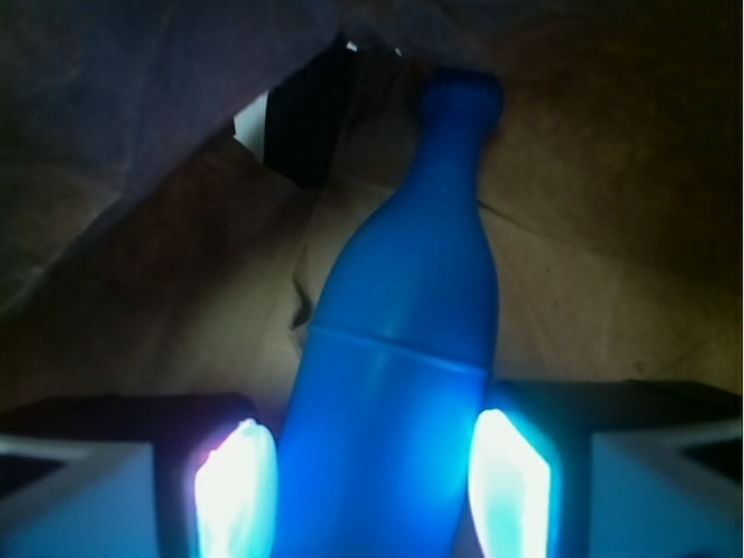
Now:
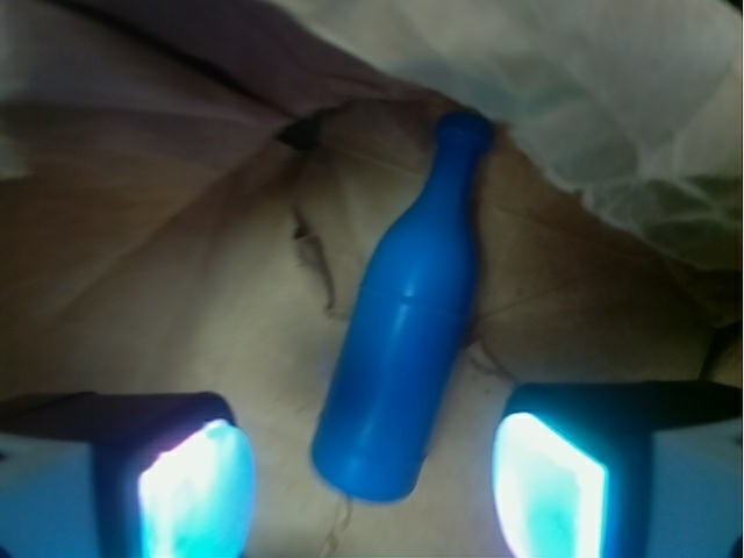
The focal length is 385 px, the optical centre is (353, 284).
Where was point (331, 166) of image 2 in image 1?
[353, 205]
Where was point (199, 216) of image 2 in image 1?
[153, 280]
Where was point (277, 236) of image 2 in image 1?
[274, 308]
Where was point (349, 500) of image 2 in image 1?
out of view
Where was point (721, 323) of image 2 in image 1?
out of view
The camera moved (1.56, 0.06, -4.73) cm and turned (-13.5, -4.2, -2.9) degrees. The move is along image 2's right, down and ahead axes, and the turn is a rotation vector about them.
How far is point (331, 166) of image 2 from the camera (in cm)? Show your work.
Same point in image 1: (353, 205)
Lens distortion: small
Corrected for the turn = (353, 205) rotated by (13.5, 4.2, 2.9) degrees = (389, 104)
Shift in y = 104 - 166 = -62 px
Pixels from centre = 104 - 284 = -180 px
Depth = (focal length × move down - pixels from centre × move ahead) / shift = (385 × 0.06 - (-180) × (-4.73)) / (-62) = (23.1 - 851.4) / (-62) = -828.3 / (-62) = 13.4 cm
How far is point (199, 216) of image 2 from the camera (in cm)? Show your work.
Same point in image 1: (153, 280)
Lens distortion: small
Corrected for the turn = (153, 280) rotated by (13.5, 4.2, 2.9) degrees = (184, 180)
Shift in y = 180 - 216 = -36 px
Pixels from centre = 180 - 284 = -104 px
Depth = (focal length × move down - pixels from centre × move ahead) / shift = (385 × 0.06 - (-104) × (-4.73)) / (-36) = (23.1 - 491.92) / (-36) = -468.82 / (-36) = 13.0 cm
